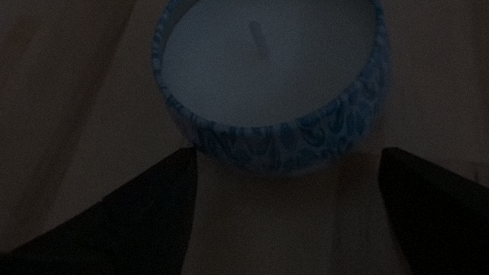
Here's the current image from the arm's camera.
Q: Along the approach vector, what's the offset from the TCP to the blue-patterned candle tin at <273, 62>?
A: 0.6 cm
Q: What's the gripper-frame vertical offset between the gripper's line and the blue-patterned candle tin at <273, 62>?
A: Up 2.6 cm
